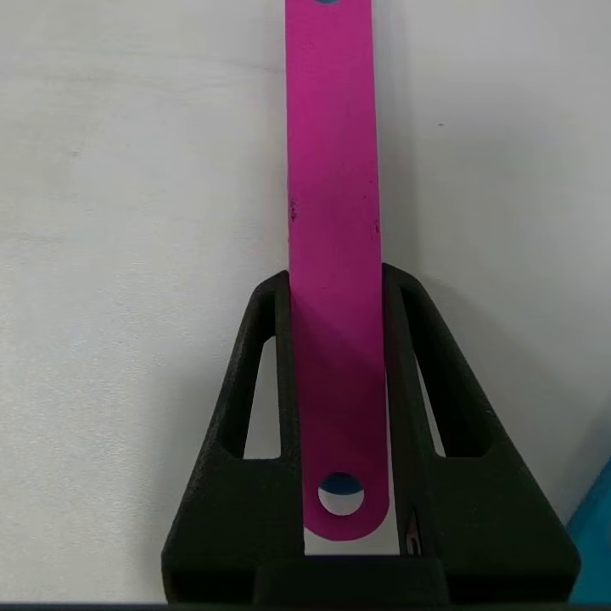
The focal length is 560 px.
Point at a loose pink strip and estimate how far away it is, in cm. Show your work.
Pixel: (333, 211)
Edges: (290, 272), (381, 268)
Size in the image = √((381 - 290)² + (272 - 268)²) = 91 px
True size ≈ 1.9 cm
Distance = focal length · true size / size in the image = 560 · 1.9 / 91 = 11.7 cm
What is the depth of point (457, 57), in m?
0.14
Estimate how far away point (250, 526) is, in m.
0.07
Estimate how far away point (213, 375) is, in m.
0.13
